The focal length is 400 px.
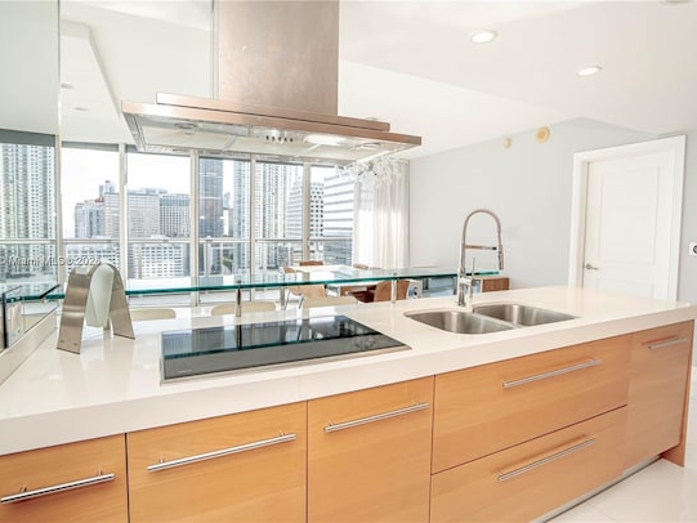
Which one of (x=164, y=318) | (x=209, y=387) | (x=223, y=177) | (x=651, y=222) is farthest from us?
(x=223, y=177)

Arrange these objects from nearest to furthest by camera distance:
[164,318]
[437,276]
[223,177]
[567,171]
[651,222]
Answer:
[164,318] < [437,276] < [651,222] < [567,171] < [223,177]

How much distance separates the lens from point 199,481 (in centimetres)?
98

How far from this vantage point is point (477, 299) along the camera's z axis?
223 centimetres

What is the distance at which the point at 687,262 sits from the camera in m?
3.49

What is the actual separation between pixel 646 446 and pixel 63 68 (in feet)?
14.3

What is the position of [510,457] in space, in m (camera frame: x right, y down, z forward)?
(0.59, 0.72, 1.48)

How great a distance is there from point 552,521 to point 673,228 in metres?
3.02

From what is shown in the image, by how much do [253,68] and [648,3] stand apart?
1.61 m

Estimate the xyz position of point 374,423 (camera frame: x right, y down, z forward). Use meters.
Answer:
(0.08, 0.48, 1.19)

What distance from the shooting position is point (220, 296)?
675 centimetres

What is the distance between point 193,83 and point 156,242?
344 cm

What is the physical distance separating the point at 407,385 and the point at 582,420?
957 millimetres

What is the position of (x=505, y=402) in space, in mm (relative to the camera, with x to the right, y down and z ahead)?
(559, 502, 1439)

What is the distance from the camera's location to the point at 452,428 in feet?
4.36

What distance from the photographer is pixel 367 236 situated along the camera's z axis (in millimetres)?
7048

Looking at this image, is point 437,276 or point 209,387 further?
point 437,276

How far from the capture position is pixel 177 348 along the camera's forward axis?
127 centimetres

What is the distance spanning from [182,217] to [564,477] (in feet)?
19.5

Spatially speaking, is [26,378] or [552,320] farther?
[552,320]

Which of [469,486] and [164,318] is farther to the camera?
[164,318]

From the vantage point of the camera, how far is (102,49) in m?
2.80

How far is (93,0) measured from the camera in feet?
5.70
